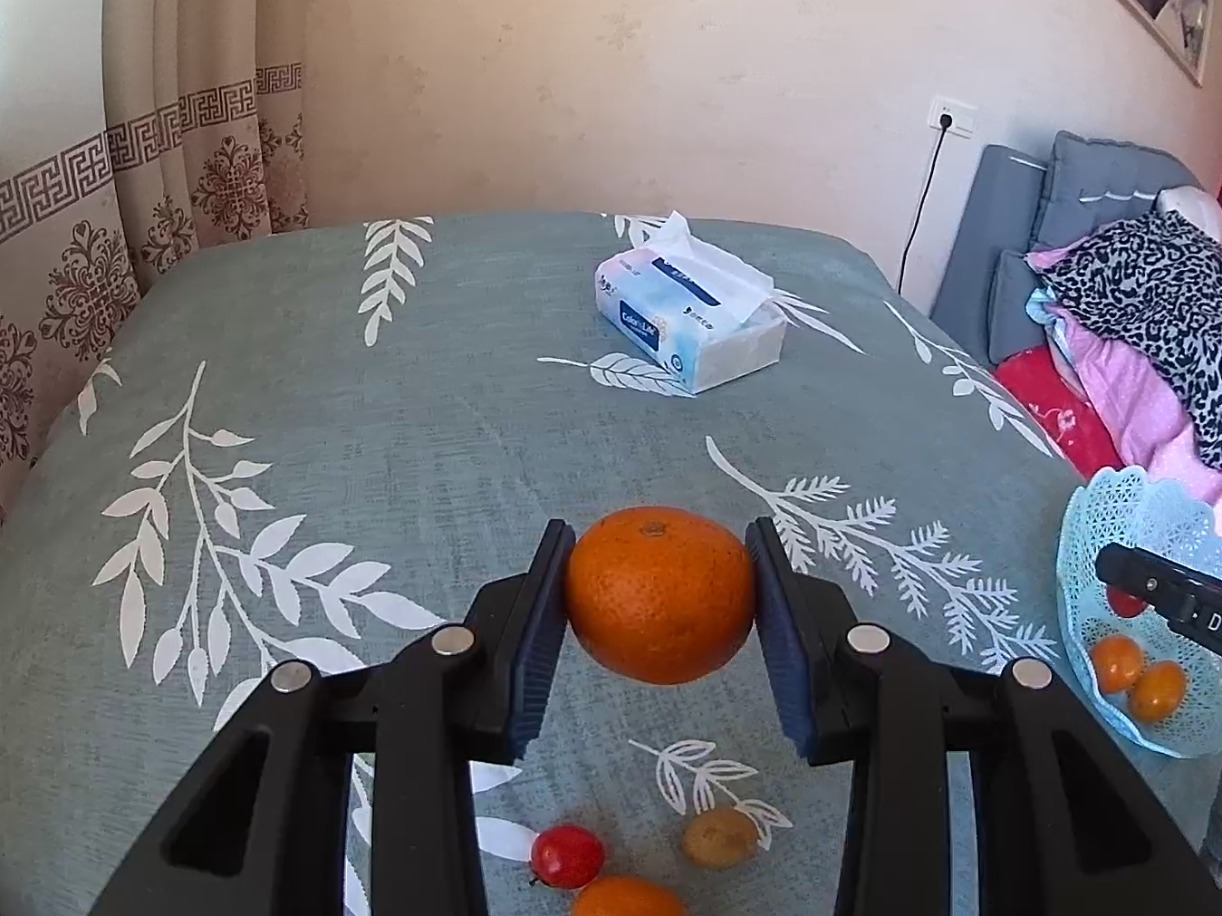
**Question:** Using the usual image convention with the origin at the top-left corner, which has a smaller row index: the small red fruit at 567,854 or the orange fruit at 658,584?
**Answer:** the orange fruit

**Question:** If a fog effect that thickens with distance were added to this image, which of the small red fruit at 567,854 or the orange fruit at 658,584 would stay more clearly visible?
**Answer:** the orange fruit

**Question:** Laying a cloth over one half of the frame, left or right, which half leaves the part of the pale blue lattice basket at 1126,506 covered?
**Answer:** right

